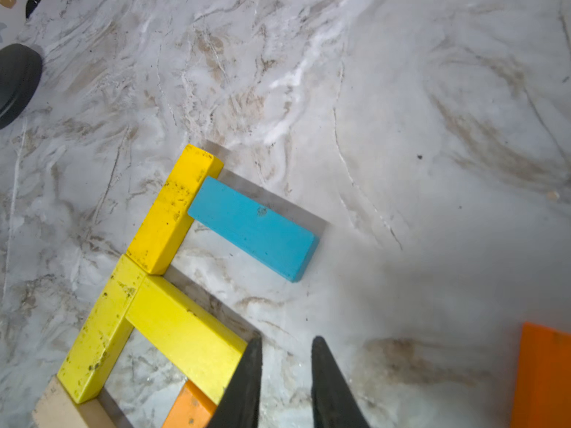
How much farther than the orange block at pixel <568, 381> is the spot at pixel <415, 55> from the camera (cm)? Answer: Looks like 6.8 centimeters.
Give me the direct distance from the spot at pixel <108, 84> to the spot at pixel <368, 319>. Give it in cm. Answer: Around 32.5 centimeters.
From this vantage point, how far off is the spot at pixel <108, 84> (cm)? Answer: 26.4 centimeters from the camera.
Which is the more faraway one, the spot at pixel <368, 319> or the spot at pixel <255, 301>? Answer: That's the spot at pixel <255, 301>.
